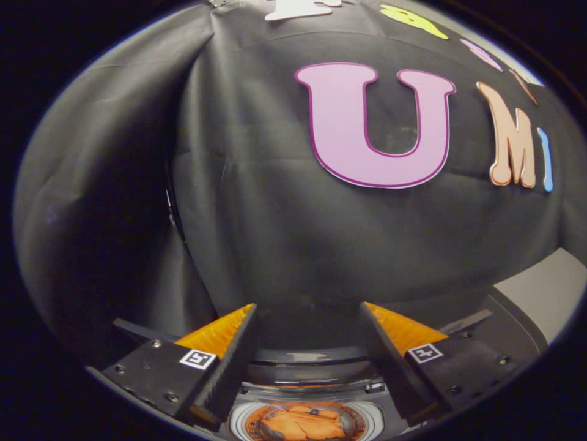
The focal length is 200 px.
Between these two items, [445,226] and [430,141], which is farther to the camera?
[445,226]

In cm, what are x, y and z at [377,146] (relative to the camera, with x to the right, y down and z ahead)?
(12.1, -12.8, 25.9)

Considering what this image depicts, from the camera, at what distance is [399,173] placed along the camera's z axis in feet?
0.879

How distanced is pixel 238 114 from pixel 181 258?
0.989 ft

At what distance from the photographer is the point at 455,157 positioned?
0.784 feet

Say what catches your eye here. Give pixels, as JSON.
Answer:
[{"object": "washing machine", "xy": [306, 392]}, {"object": "orange clothes", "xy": [303, 424]}]

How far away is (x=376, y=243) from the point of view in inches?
12.35

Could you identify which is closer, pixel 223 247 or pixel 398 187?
pixel 398 187

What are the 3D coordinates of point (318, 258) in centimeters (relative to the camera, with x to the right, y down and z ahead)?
(4.2, 7.5, 33.5)

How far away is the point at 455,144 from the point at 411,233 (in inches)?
7.88

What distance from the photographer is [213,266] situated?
0.339 meters

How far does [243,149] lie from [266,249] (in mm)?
194

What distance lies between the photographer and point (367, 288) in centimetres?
34.4

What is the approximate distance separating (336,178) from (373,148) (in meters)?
0.078

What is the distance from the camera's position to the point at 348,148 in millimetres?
266

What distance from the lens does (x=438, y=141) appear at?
234 millimetres

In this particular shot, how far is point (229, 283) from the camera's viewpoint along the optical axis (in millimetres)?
358
